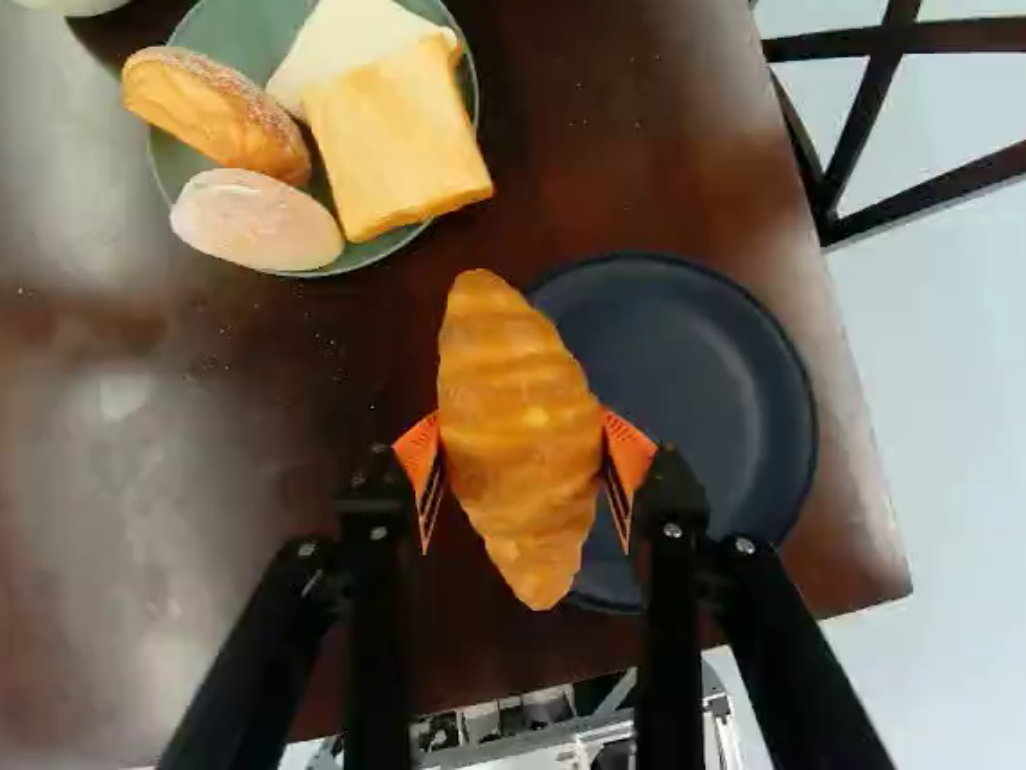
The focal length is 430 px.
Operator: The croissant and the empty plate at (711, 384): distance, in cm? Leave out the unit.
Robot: 22.2
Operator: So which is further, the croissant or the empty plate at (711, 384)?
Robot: empty plate
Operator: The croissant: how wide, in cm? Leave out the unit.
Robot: 6.1
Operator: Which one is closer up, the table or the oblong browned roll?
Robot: oblong browned roll
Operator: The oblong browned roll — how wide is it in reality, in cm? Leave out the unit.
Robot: 6.0
